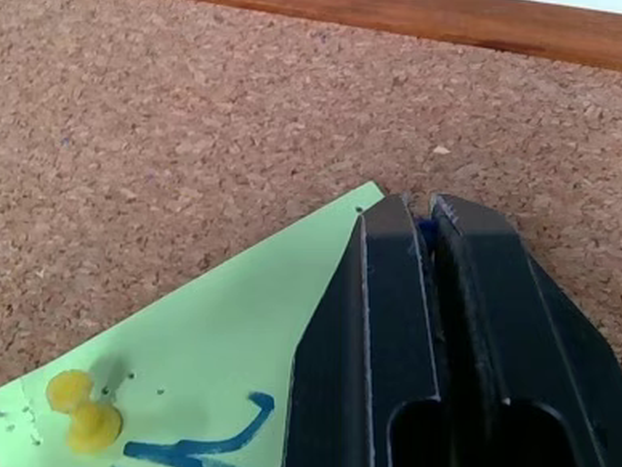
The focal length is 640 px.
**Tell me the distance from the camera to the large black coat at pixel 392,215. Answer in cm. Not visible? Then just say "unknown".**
unknown

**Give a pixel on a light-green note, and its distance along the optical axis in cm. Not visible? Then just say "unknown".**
199,448, 9.6 centimetres

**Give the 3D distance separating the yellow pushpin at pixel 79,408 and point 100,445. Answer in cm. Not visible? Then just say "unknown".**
about 0.6 centimetres

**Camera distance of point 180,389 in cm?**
about 10.1 centimetres

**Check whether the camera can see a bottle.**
no

